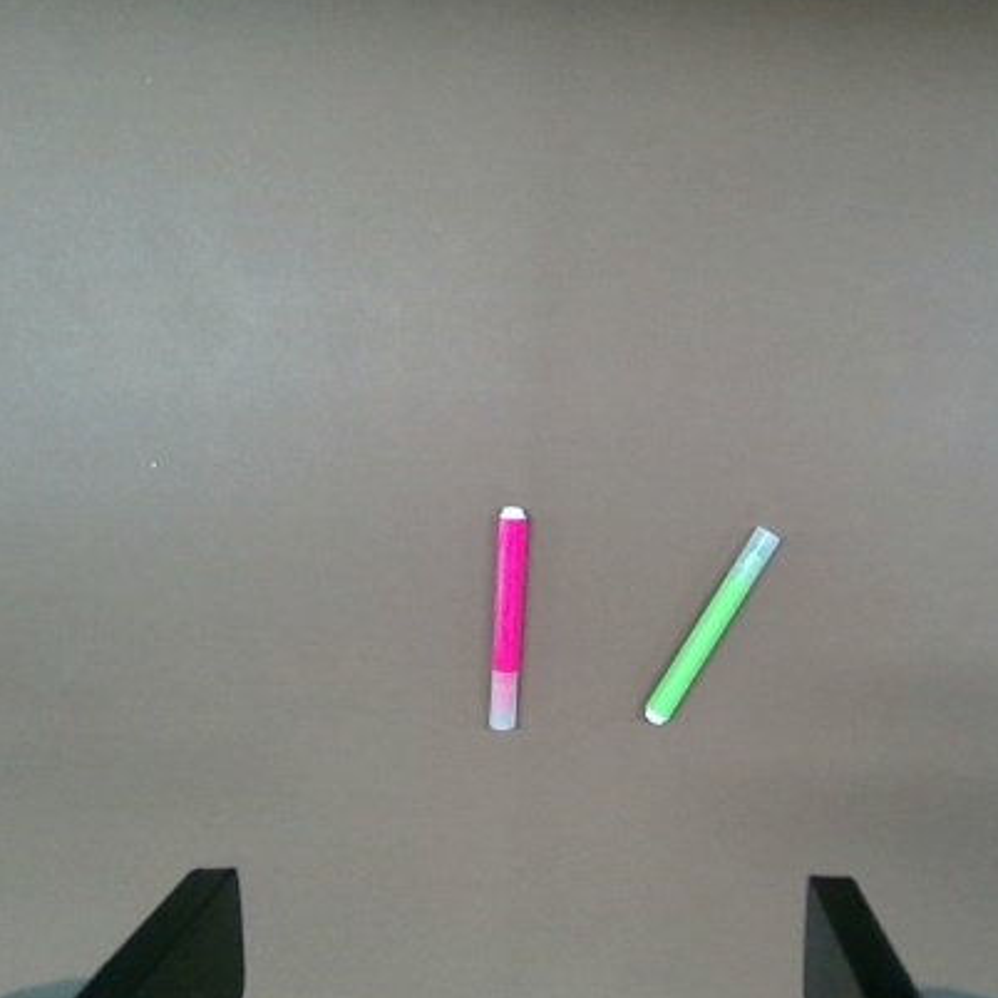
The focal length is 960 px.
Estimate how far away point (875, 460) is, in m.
0.563
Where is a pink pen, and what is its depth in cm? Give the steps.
Location: (510, 522)
Edges: (504, 729), (514, 508)
Apparent size = sqrt((514 - 504)^2 + (729 - 508)^2) = 221 px
Real size: about 13.2 cm
Distance = focal length * real size / apparent size = 960 * 13.2 / 221 = 57.3 cm
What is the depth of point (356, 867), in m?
0.596
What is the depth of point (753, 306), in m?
0.556
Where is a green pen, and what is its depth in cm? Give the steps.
Location: (731, 594)
Edges: (653, 720), (768, 532)
Apparent size = sqrt((768 - 653)^2 + (720 - 532)^2) = 220 px
Real size: about 13.1 cm
Distance = focal length * real size / apparent size = 960 * 13.1 / 220 = 57.2 cm
